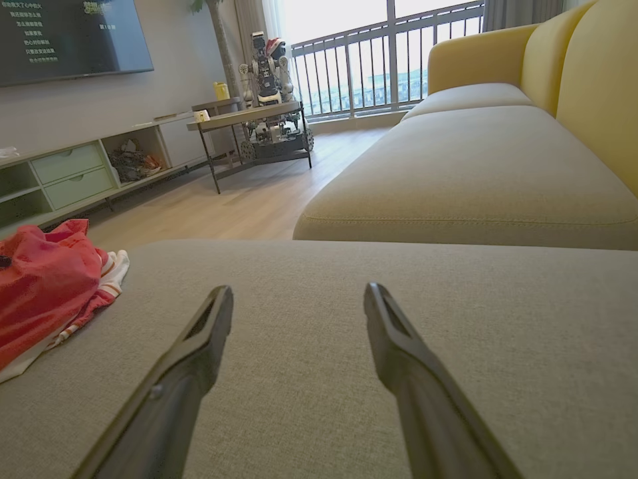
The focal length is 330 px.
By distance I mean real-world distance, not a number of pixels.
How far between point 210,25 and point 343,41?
1225 mm

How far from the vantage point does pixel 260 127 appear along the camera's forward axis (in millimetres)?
2660

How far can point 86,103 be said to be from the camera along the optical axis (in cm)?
200.9

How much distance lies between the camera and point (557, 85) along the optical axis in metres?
1.193

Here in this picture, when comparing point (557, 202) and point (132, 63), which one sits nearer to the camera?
point (557, 202)

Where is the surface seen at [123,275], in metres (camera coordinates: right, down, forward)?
(-0.241, 0.044, 0.390)

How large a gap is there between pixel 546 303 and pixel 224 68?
3207 mm

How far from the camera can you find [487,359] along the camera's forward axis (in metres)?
0.206

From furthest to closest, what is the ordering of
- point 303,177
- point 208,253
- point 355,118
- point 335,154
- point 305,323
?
point 355,118
point 335,154
point 303,177
point 208,253
point 305,323

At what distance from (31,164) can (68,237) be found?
1651 millimetres

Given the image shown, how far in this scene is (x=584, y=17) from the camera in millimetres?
974

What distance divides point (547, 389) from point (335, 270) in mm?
187

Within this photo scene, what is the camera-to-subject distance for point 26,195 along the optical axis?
1.604 meters

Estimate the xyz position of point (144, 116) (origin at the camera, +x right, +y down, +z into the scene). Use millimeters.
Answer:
(-1306, -929, 2360)

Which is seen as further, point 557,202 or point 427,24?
point 427,24

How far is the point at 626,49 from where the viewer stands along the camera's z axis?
63.1cm

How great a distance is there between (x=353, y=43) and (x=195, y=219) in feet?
7.966

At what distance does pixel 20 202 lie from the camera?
5.292ft

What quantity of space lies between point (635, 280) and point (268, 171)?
2190mm

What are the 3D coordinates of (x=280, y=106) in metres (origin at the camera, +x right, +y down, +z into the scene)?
(-0.225, -0.785, 1.932)

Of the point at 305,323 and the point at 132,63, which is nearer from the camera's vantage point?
the point at 305,323

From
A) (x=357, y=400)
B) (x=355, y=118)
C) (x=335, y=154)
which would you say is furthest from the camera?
(x=355, y=118)

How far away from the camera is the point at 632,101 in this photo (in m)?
0.590
